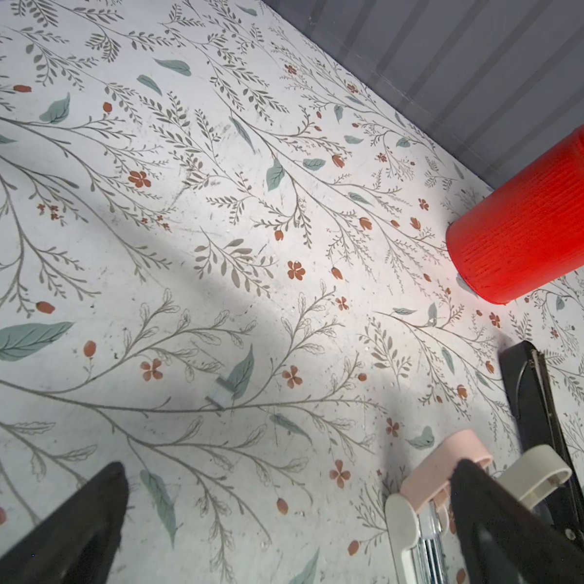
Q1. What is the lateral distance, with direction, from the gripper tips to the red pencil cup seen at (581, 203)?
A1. About 24.0 centimeters right.

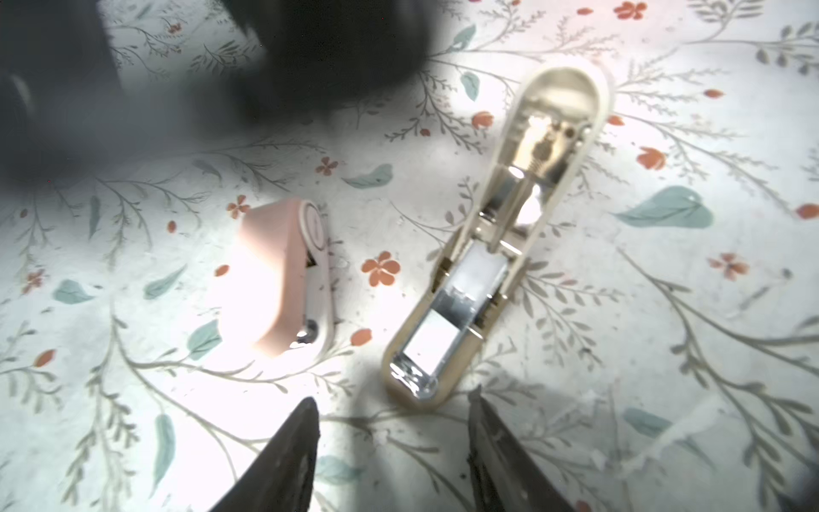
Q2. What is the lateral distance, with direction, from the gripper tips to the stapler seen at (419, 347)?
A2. About 1.0 centimeters right.

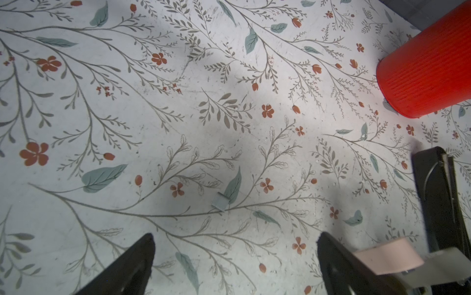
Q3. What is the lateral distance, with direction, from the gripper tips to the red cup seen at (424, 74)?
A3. About 24.5 centimeters right.

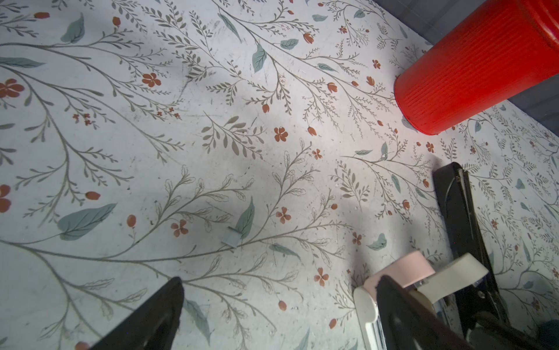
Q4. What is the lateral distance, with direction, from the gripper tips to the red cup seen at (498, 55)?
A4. About 22.3 centimeters right.

